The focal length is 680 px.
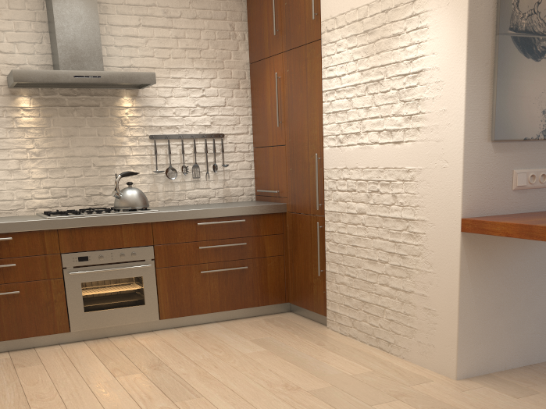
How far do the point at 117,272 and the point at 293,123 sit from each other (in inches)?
68.7

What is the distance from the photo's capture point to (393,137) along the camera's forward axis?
4253mm

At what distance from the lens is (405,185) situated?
4159mm

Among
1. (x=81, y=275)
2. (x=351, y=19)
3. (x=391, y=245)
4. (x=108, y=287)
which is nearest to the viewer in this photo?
(x=391, y=245)

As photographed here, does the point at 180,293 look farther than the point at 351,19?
Yes

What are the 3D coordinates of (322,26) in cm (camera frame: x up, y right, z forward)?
(118, 34, 495)

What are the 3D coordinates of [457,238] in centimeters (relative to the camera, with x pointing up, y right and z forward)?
(-18, 100, 374)

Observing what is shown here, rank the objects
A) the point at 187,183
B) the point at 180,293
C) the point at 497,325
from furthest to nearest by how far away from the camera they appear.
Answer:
1. the point at 187,183
2. the point at 180,293
3. the point at 497,325

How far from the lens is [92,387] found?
12.8ft

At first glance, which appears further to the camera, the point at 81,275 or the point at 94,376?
the point at 81,275

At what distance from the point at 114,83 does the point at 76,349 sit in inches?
79.4

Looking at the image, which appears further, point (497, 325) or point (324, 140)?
point (324, 140)

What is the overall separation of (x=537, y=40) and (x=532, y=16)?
0.41 ft

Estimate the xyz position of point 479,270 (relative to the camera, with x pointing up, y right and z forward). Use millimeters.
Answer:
(-363, 1149, 3784)

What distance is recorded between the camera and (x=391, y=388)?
3.67 meters

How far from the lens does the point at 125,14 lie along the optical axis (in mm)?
5656

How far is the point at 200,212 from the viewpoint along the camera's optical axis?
209 inches

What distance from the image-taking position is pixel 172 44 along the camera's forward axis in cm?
582

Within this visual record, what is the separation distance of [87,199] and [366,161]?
7.65ft

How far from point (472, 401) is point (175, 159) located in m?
3.36

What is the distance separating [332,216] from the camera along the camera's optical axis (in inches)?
195

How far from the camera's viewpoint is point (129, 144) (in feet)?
18.7

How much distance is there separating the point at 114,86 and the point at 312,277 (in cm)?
211
